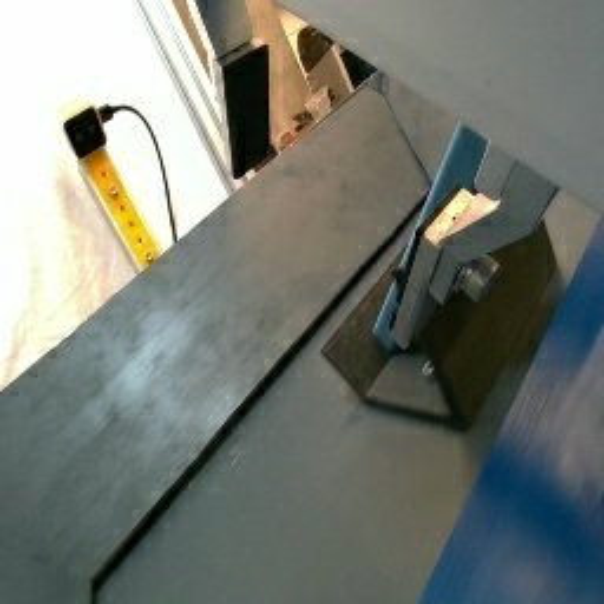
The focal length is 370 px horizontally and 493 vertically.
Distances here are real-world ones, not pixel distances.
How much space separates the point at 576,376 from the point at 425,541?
0.280 ft

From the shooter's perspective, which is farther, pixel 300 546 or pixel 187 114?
pixel 187 114

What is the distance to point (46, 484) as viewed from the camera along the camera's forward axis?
1.110 ft

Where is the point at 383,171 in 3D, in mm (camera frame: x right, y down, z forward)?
(127, -145, 531)

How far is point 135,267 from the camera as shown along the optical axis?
1.735 ft

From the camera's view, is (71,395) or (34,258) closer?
(71,395)

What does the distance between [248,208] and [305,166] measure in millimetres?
103

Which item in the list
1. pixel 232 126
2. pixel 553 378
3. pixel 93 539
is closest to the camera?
pixel 553 378

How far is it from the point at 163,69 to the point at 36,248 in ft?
0.889

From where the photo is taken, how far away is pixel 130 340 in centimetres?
41.0

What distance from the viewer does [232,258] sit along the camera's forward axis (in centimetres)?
46.1

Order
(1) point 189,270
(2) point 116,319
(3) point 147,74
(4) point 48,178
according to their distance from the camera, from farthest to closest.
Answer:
(3) point 147,74 → (4) point 48,178 → (1) point 189,270 → (2) point 116,319

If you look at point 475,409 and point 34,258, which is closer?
point 475,409

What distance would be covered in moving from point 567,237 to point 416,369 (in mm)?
129

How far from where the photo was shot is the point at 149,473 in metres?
0.340

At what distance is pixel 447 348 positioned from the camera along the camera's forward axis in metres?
0.184

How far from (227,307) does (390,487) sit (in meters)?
0.272

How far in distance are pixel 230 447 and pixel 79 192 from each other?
0.368 meters

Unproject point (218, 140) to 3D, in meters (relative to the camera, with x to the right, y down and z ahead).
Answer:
(-0.120, -0.193, 0.578)

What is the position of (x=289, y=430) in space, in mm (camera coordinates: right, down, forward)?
(-5, 77, 300)

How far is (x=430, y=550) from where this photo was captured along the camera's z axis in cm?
15.6

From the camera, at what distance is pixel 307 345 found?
1.313 ft

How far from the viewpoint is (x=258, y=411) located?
0.359m
